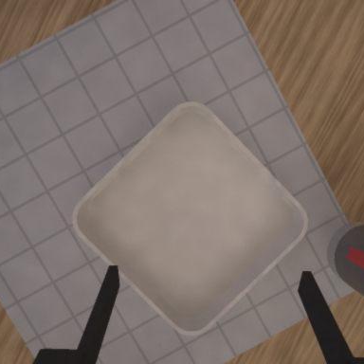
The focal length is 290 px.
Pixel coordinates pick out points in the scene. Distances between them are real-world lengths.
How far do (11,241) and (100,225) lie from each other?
0.091m

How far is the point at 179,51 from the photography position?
290 mm

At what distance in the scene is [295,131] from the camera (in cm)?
29.3

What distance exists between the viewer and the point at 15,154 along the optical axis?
297 millimetres

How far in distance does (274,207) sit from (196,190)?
0.081 meters

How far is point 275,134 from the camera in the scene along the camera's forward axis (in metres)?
0.294

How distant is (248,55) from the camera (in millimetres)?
290

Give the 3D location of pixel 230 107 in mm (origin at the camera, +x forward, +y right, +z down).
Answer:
(293, 49, -74)

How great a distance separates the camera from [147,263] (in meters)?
0.298

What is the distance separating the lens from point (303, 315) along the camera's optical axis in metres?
0.303

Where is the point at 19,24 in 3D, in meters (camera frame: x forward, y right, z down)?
(0.292, -0.157, -0.153)

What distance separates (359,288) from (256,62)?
230mm

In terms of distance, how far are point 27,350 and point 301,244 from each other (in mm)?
302

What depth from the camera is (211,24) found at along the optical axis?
28.9 centimetres

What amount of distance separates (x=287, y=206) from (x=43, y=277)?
257 millimetres

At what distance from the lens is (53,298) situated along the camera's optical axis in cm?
30.4

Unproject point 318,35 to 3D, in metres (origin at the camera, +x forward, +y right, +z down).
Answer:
(0.290, 0.137, -0.147)
